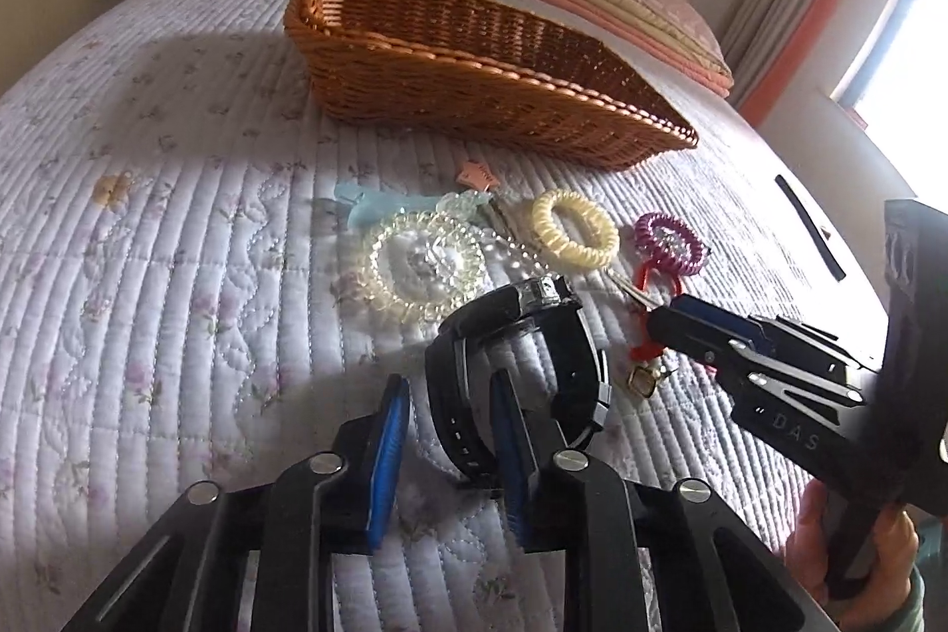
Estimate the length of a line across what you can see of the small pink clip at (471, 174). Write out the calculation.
Real size ~ 2.2 cm
Edge pixels: (457, 172), (499, 180)
Size in the image = sqrt((499 - 457)**2 + (180 - 172)**2) = 43 px
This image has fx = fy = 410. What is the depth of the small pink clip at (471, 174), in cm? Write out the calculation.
Distance from the camera = focal length * real size / size in the image = 410 * 2.2 / 43 = 21.0 cm
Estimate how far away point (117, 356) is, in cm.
10.0
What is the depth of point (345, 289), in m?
0.149
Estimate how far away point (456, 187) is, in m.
0.211
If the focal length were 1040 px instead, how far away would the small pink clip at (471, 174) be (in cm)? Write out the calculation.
Distance from the camera = focal length * real size / size in the image = 1040 * 2.2 / 43 = 53.2 cm
